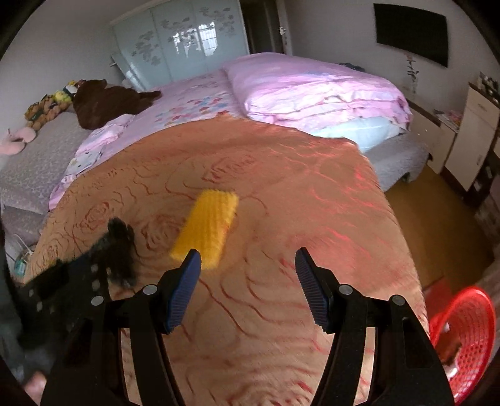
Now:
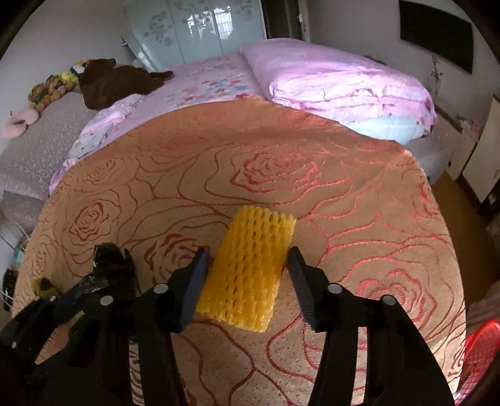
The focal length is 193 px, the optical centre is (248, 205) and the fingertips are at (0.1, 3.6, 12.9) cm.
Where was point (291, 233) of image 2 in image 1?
[234, 202]
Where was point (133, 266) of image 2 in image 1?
[133, 236]
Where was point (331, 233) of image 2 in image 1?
[268, 204]
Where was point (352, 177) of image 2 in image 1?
[292, 166]
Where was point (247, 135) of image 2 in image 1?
[218, 146]
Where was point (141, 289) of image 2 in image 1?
[138, 253]
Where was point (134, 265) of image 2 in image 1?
[134, 236]
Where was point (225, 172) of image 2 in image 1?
[198, 173]
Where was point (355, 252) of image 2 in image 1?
[287, 216]
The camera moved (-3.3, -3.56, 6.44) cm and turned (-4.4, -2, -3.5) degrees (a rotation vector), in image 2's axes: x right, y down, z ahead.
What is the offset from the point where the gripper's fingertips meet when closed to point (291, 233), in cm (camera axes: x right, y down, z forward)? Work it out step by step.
Match in image 1: (234, 202)
Lens distortion: small
Corrected for the turn = (234, 202) rotated by (4.4, 2, 3.5) degrees = (241, 187)
Parallax in x = 241 - 291 = -50 px
Pixels from centre = 241 - 248 = -7 px
Depth = (focal length × move right - pixels from centre × move ahead) / parallax = (193 × (-3.3) - (-7) × 6.44) / (-50) = (-636.9 - (-45.08)) / (-50) = -591.82 / (-50) = 11.8 cm
Right of the camera = (x - centre x) × depth / focal length = (291 - 248) × 11.8 / 193 = 2.6 cm
Down from the camera = (y - centre y) × depth / focal length = (233 - 205) × 11.8 / 193 = 1.7 cm
Offset = (right, down, depth) - fingertips = (2.6, 1.7, 11.8) - (0.1, 3.6, 12.9) = (2.5, -1.9, -1.1) cm
Would the fingertips close on that exact spot? no
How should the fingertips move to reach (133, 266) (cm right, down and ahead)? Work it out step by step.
Match in image 1: (133, 236)
Lens distortion: too large to triangulate
Depth by eye ≈ 12.1 cm
Right of the camera ≈ -8.6 cm
Down from the camera ≈ 4.6 cm
Offset = (right, down, depth) - fingertips = (-8.6, 4.6, 12.1) - (0.1, 3.6, 12.9) = (-8.7, 1.0, -0.8) cm
Would the fingertips close on that exact spot? no
